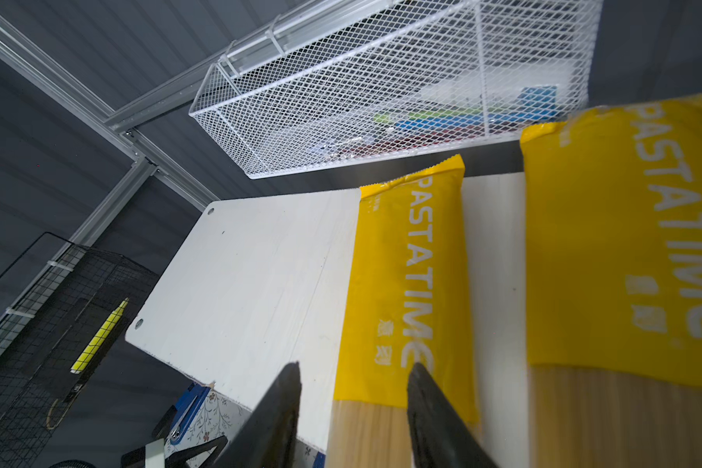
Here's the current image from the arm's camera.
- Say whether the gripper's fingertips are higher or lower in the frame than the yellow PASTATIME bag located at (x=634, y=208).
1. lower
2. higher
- 1
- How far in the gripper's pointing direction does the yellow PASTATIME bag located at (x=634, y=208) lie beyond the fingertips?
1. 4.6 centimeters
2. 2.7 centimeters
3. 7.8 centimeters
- 1
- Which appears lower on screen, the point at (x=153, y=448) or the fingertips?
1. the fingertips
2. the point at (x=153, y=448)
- 2
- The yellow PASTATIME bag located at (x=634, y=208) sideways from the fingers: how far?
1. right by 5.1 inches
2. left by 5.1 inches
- 1
